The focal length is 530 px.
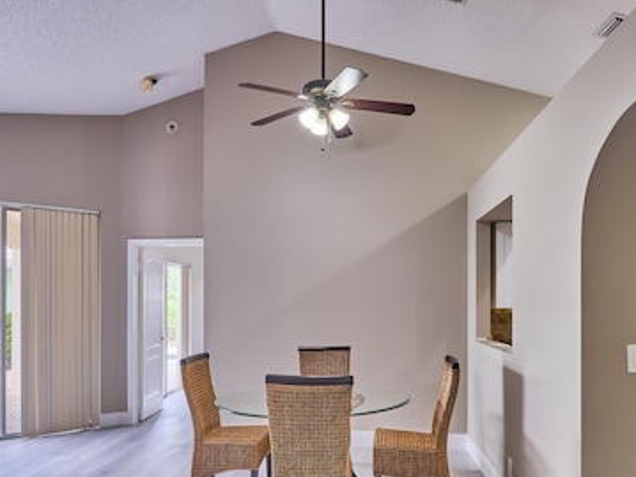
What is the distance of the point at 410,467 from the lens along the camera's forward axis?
316 centimetres

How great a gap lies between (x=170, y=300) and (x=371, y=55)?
4.92m

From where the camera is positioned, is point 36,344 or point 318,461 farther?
point 36,344

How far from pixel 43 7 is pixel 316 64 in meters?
2.42

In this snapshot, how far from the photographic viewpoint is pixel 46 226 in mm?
5069

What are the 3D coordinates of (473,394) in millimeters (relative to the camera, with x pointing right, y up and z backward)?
(1301, -1336, -4522)

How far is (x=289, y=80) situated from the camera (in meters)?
5.25

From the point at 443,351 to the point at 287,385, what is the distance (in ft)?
8.93

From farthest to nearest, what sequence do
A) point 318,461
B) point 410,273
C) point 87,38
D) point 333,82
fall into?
point 410,273
point 87,38
point 333,82
point 318,461

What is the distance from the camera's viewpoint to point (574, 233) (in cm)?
243

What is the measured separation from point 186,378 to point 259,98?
2.94 m

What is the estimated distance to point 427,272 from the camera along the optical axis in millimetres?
4933

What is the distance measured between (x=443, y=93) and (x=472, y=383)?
2.61 metres

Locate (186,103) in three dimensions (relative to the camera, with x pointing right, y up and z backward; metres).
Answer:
(-1.42, 1.41, -5.75)

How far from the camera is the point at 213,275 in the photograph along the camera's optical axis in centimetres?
495

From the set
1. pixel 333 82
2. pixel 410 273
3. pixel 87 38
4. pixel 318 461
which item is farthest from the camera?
pixel 410 273

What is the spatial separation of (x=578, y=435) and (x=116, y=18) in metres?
4.02

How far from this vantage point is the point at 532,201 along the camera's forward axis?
3072 mm

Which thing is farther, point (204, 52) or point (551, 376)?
point (204, 52)

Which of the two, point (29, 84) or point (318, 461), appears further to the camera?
point (29, 84)

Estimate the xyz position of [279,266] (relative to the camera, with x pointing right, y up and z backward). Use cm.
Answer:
(-38, -28, -498)

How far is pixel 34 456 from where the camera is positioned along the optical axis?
4.14 meters

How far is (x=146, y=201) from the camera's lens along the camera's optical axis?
18.3 ft
